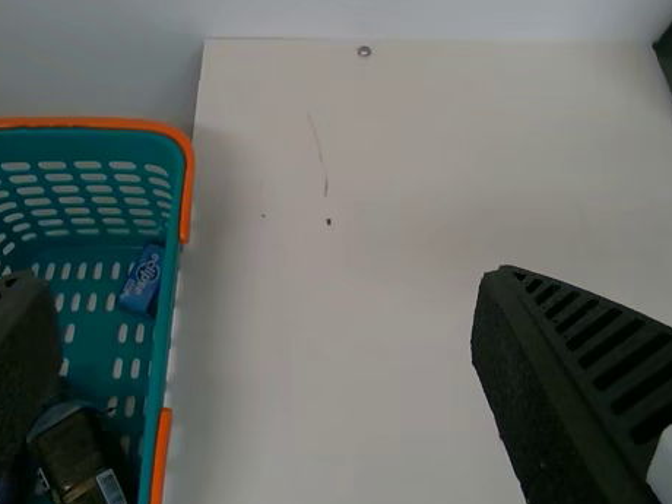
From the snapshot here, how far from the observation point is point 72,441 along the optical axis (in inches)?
18.86

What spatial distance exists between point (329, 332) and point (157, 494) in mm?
176

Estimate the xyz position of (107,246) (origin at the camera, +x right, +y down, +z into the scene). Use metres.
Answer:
(-0.258, -0.006, 0.629)

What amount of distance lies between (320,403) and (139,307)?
0.247m

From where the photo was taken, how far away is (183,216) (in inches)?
16.78

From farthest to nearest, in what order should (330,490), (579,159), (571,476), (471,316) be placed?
(579,159) → (471,316) → (330,490) → (571,476)

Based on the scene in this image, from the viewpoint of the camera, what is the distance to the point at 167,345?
1.325 ft

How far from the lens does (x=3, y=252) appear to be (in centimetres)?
58.4

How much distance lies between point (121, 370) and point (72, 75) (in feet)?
1.116

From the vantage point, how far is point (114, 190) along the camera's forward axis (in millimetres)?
555

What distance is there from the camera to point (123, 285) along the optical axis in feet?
1.959

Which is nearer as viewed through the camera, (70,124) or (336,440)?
(336,440)

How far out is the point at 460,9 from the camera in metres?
0.578

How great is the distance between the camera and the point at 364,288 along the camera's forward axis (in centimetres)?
47.9

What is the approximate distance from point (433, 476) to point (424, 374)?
0.074 m

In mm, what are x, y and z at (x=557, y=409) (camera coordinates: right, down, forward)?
(31, 22, 81)

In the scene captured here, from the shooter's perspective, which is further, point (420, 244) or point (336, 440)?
point (420, 244)
